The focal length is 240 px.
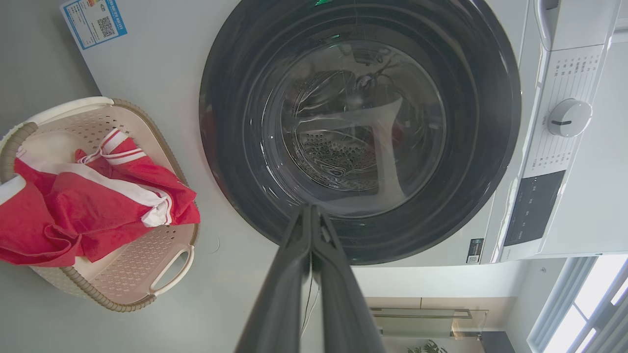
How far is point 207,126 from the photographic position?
0.364 meters

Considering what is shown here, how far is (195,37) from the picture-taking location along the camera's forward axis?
341mm

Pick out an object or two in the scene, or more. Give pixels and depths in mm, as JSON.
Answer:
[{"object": "basket", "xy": [122, 294], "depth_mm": 369}, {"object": "door", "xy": [360, 127], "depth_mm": 417}, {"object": "control dial", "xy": [569, 117], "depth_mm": 308}]

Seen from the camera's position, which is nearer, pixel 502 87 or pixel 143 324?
pixel 502 87

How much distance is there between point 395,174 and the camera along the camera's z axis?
432mm

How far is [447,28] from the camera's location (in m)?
0.290

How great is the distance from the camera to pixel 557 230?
411 mm

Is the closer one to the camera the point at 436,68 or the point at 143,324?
the point at 436,68

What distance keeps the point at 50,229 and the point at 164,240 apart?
7.07 inches

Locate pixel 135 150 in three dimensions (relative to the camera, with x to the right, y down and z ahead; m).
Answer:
(-0.289, -0.065, 0.378)

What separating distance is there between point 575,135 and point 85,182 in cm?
69.8

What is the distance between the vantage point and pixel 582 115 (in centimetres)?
30.2

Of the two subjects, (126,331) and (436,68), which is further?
(126,331)

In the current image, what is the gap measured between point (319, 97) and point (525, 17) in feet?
0.925

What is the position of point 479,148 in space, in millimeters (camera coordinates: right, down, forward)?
(237, -61, 340)

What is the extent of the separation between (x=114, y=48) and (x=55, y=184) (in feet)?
0.731

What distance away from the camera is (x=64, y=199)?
29.8cm

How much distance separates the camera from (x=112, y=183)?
1.134ft
